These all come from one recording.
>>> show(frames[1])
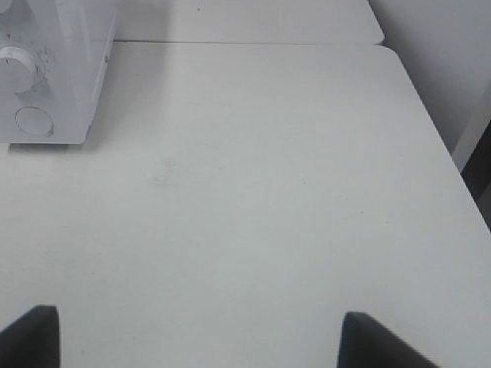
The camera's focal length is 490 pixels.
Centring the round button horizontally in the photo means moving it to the right.
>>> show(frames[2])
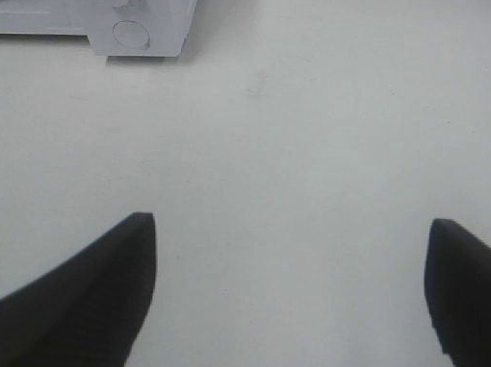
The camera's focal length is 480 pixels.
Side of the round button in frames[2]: left.
